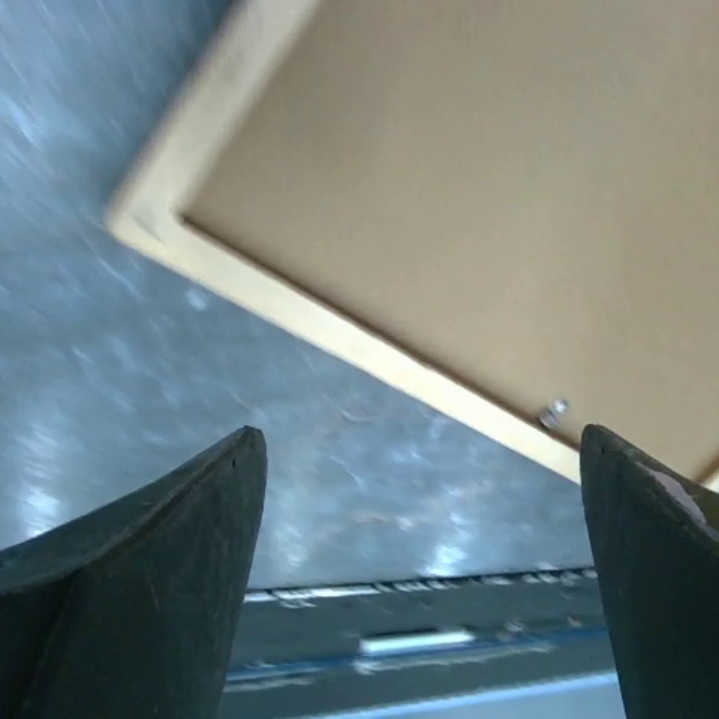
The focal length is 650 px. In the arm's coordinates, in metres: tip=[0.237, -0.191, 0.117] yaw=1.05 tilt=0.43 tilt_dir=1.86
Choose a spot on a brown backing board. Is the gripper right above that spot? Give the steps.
Brown backing board: at (617, 195)
Spot straight below the gripper: (329, 255)
Offset right in the image ≈ 0.118 m
Offset up in the image ≈ 0.011 m
Image right, in the arm's axes = (cos(yaw), sin(yaw)) = (cos(1.05), sin(1.05)) = (0.498, 0.867)
Image up, in the arm's axes = (-sin(yaw), cos(yaw)) = (-0.867, 0.498)
Move = offset right × image right + offset up × image up = 0.118 × (0.498, 0.867) + 0.011 × (-0.867, 0.498) = (0.049, 0.108) m
Target = tip + move = (0.237, -0.191) + (0.049, 0.108) = (0.286, -0.083) m
Distance to move = √(0.049² + 0.108²) = 0.119 m
Lined up (within 0.02 m)? 0.119 ≥ 0.02, so no
